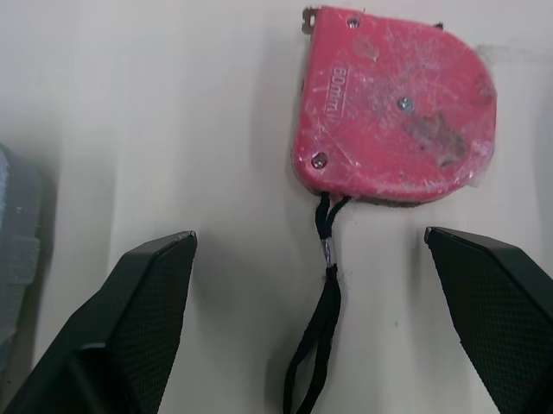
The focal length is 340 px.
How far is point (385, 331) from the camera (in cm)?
10.2
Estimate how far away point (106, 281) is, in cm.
6.5
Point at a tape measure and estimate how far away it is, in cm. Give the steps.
Location: (397, 112)
Endpoints: (301, 99), (496, 119)
Size in pixels = sqrt((496 - 301)^2 + (119 - 99)^2) = 196 px
Actual size: about 6.0 cm
Distance from the camera = focal length * actual size / size in pixels = 340 * 6.0 / 196 = 10.4 cm
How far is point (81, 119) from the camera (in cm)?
11.0
